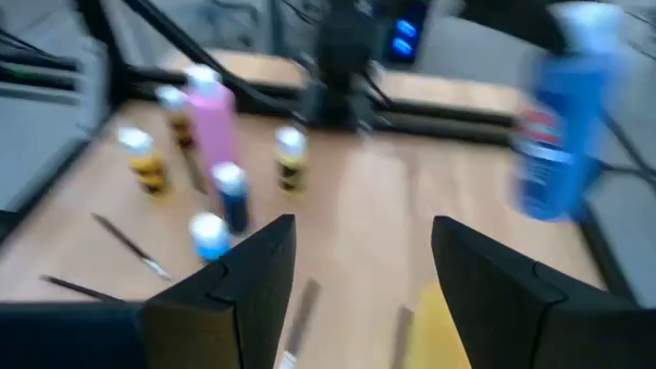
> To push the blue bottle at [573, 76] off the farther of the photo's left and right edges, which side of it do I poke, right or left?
Right
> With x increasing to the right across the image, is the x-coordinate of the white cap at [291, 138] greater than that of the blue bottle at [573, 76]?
No
